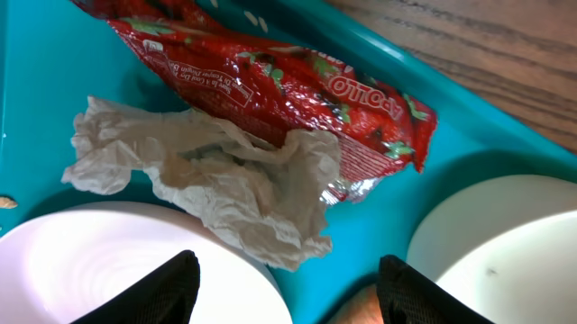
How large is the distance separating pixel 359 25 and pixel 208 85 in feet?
0.197

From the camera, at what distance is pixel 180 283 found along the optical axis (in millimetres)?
80

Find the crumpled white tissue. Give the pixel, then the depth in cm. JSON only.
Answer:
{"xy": [226, 175], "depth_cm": 10.5}

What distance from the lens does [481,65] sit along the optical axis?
12.8cm

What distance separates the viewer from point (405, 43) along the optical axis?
125mm

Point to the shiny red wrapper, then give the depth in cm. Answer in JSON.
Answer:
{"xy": [271, 82], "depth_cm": 10.0}

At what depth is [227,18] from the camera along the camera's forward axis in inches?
4.67

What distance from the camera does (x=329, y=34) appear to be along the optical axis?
11.6cm

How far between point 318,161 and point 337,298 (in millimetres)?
126

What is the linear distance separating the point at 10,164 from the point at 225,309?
152 millimetres

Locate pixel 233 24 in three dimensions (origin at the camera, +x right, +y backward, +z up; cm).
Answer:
(-2.3, -11.9, 5.7)

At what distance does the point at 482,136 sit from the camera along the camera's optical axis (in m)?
0.136

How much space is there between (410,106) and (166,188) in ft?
0.322

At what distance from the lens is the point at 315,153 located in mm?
109

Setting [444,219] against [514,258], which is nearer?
[514,258]

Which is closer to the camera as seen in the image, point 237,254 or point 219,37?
point 219,37

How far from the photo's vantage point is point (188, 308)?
8.8 cm

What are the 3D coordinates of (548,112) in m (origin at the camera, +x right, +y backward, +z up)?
(0.122, -0.136, 0.024)

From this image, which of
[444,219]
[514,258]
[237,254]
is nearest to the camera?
[514,258]
